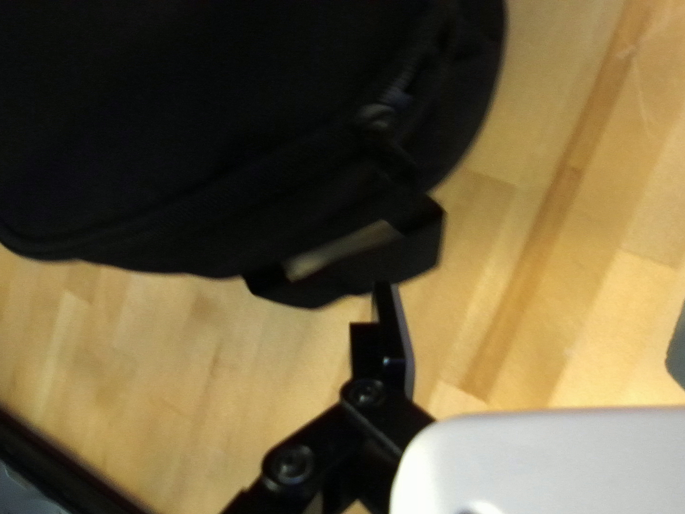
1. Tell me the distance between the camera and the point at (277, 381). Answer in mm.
Around 321 mm
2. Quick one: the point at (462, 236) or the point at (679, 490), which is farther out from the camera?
The point at (462, 236)
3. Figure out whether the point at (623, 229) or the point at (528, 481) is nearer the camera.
The point at (528, 481)
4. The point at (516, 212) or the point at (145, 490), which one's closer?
The point at (516, 212)
